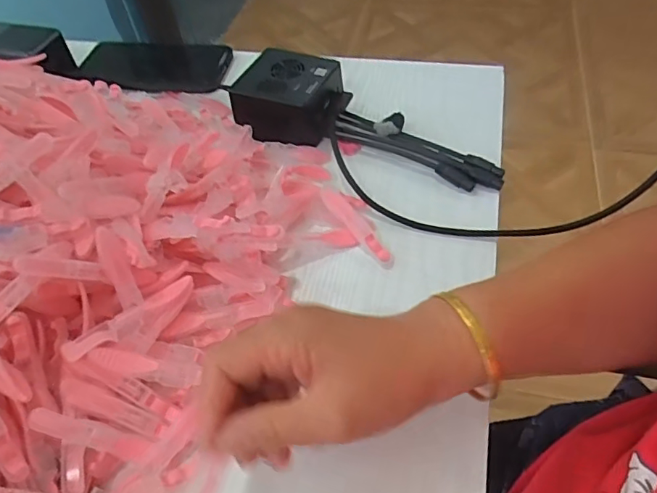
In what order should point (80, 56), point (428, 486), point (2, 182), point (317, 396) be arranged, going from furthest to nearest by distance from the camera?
point (80, 56)
point (2, 182)
point (428, 486)
point (317, 396)

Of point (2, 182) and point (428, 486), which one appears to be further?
point (2, 182)

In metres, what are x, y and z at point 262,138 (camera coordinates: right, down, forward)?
(-0.058, -0.096, 0.465)

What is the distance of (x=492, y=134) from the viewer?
22.45 inches

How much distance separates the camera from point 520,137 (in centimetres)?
159.0

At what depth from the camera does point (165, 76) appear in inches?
21.04

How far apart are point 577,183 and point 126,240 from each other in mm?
1500

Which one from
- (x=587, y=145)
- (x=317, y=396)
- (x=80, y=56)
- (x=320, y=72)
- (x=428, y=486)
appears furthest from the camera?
(x=587, y=145)

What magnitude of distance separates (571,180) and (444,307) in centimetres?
144.0

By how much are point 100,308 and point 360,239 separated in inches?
7.06

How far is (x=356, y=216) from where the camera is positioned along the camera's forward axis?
388 millimetres

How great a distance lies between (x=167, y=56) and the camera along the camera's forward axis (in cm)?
56.7

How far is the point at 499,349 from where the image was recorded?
25.4 cm

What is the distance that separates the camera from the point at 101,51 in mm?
580

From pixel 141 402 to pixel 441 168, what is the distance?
276 mm

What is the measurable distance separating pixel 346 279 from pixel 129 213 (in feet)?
0.495

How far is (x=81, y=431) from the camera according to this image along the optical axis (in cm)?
27.3

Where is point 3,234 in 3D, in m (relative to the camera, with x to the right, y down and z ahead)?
(-0.185, -0.007, 0.299)

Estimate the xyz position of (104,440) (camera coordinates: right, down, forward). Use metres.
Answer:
(-0.119, 0.103, 0.277)

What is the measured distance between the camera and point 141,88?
51.9cm

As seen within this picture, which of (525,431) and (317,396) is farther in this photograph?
(525,431)

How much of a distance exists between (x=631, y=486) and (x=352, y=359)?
16.5 cm
